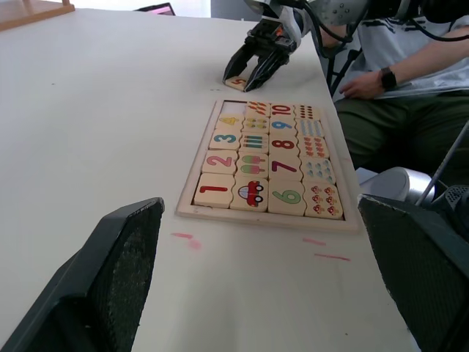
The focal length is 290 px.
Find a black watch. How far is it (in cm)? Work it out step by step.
Pixel: (387, 78)
Opposite edges: (386, 67), (390, 90)
Size in pixels = √((390 − 386)² + (90 − 67)²) = 23 px
Actual size ≈ 7.0 cm
Depth = focal length × actual size / size in pixels = 290 × 7.0 / 23 = 88.3 cm
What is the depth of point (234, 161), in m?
0.260
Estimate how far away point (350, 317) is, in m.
0.160
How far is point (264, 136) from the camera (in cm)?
29.4
